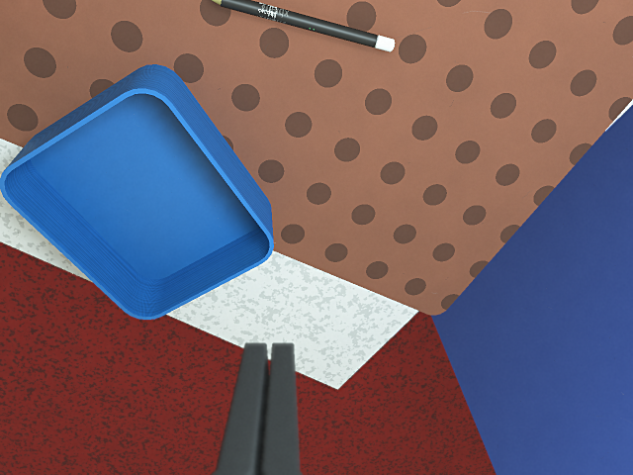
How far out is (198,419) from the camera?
1.670 metres

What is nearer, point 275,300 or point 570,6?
point 570,6

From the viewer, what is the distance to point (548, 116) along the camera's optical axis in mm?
425

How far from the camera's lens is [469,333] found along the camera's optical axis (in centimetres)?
82.5

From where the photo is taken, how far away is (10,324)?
1.394 metres

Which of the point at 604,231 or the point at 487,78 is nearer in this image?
the point at 487,78

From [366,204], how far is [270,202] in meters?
0.080

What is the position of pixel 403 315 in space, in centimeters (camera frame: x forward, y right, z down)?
(52.7, 8.4, 7.5)

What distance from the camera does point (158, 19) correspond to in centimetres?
35.7

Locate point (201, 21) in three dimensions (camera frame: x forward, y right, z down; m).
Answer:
(0.361, -0.077, -0.144)

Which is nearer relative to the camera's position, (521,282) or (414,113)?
(414,113)

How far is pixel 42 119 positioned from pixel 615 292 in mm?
638

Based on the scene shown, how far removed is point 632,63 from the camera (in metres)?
0.408

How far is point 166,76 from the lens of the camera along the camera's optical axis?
36.1cm

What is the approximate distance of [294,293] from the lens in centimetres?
49.8

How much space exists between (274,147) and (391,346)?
4.108 ft

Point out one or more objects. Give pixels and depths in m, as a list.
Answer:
- bin (142,195): 0.424 m
- pen (309,23): 0.360 m

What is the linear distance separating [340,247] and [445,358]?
1.265m
